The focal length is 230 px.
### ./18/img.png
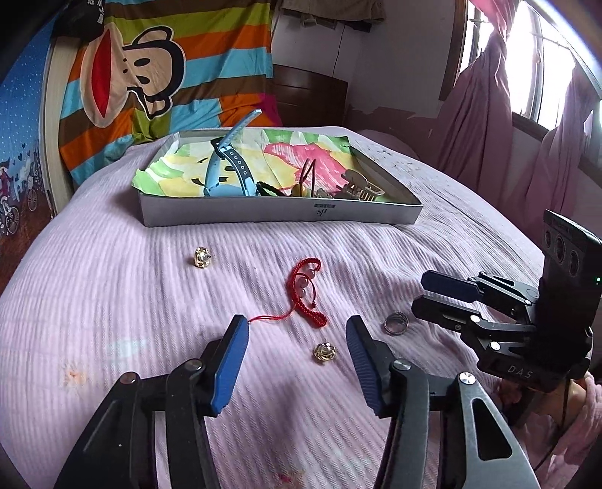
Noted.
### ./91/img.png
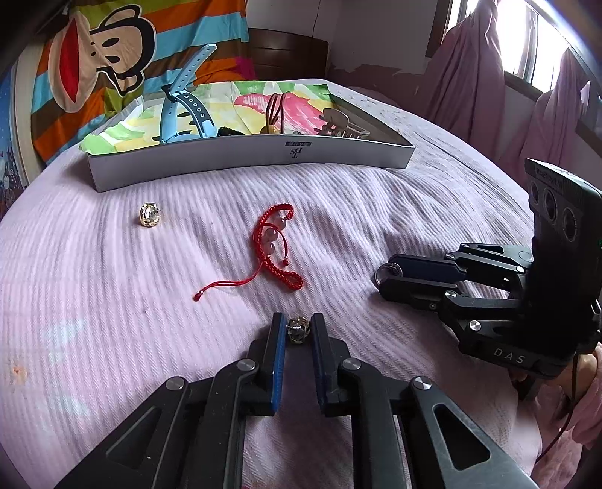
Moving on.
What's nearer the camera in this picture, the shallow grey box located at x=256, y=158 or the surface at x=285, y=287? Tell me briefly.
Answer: The surface at x=285, y=287 is nearer the lens.
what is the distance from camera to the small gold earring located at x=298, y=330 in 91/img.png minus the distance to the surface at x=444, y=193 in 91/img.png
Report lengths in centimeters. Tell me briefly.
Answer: -10.5 centimetres.
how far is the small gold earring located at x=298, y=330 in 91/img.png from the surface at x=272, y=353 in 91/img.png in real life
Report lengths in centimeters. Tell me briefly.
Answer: Best guess: 2.6 centimetres.
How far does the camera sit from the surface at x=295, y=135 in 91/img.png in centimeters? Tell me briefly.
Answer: Its depth is about 17.1 centimetres.
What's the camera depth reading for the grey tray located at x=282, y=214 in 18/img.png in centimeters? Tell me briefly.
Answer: Somewhere near 22.5 centimetres.
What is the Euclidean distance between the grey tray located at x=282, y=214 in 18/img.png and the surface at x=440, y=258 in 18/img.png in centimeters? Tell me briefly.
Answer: That's roughly 18.8 centimetres.
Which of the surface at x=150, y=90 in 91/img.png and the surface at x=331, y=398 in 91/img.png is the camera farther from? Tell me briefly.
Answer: the surface at x=150, y=90 in 91/img.png
